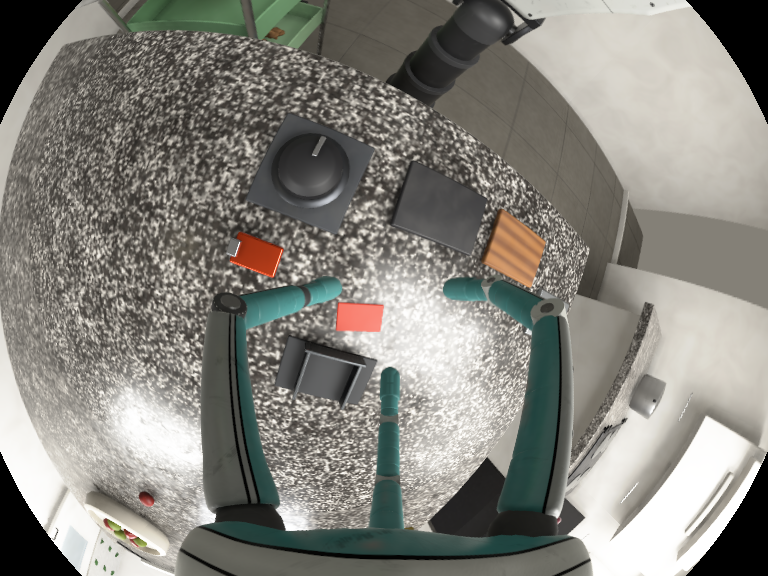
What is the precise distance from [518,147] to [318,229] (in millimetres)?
1792

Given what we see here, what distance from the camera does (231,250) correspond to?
0.246 meters

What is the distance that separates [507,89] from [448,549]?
2.179 metres

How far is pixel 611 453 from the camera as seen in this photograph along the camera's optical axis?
132.7 centimetres

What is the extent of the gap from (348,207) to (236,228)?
0.150 metres

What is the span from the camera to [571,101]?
4.739 feet

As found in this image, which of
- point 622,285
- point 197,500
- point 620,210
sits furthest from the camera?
point 620,210

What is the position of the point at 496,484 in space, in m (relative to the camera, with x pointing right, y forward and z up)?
(1.126, 1.797, -1.967)

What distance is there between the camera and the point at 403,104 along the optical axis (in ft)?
0.979

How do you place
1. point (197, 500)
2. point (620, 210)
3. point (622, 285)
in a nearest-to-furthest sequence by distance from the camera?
point (197, 500), point (622, 285), point (620, 210)

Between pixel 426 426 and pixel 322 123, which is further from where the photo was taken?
pixel 426 426

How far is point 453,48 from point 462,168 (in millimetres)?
286

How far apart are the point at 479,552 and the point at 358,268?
0.329 metres

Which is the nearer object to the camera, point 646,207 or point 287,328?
point 287,328

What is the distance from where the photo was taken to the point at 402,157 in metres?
0.318

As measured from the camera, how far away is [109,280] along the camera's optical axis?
221 mm

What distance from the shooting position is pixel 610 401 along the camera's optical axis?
3.398ft

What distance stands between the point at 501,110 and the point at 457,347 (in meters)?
1.773

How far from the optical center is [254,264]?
0.864 ft

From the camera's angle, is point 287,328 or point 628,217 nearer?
point 287,328

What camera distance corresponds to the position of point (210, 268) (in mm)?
278

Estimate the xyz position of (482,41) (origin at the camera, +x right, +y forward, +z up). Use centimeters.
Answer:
(18.0, 27.4, 45.0)

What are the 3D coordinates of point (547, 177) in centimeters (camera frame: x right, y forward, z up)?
(129.1, 156.0, 87.2)
